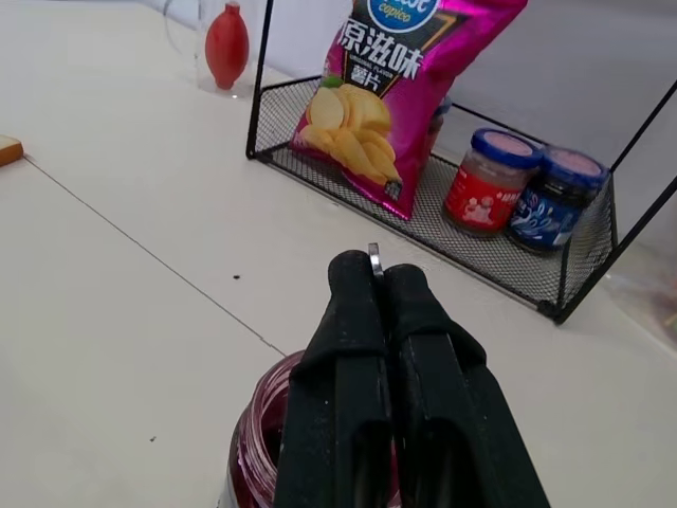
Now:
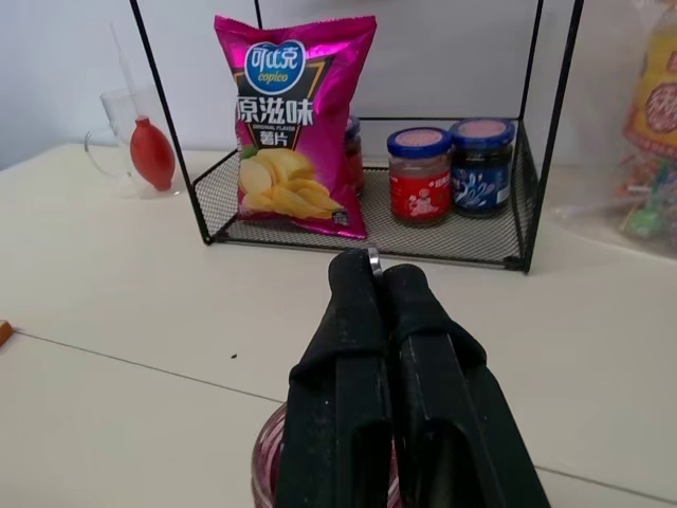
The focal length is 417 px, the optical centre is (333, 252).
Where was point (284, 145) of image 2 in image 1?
[372, 89]
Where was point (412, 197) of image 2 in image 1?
[472, 200]
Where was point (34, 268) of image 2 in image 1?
[66, 106]
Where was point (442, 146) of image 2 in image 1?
[528, 162]
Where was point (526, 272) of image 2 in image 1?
[558, 323]
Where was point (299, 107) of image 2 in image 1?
[408, 56]
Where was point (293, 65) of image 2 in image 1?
[422, 8]
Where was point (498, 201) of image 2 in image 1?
[555, 243]
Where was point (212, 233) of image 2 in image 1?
[257, 149]
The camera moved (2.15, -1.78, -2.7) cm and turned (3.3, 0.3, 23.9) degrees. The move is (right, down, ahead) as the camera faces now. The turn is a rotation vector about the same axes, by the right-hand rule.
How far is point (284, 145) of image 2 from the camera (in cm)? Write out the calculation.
Same point in image 1: (372, 89)
Lens distortion: small
Without the rotation = (372, 89) rotated by (-3.3, -0.3, -23.9) degrees = (306, 114)
Parallax in y = 114 - 145 = -31 px
Pixels from centre = 114 - 252 = -138 px
Depth = (focal length · move down - pixels from centre · move ahead) / parallax = (417 · (-1.78) - (-138) · (-2.7)) / (-31) = (-742.26 - 372.6) / (-31) = -1114.86 / (-31) = 36.0 cm
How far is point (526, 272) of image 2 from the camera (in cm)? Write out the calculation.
Same point in image 1: (558, 323)
Lens distortion: small
Without the rotation = (558, 323) rotated by (-3.3, -0.3, -23.9) degrees = (571, 249)
Parallax in x = 571 - 526 = 45 px
Pixels from centre = 571 - 333 = 238 px
Depth = (focal length · move right - pixels from centre · move ahead) / parallax = (417 · 2.15 - 238 · (-2.7)) / 45 = (896.55 - (-642.6)) / 45 = 1539.15 / 45 = 34.2 cm
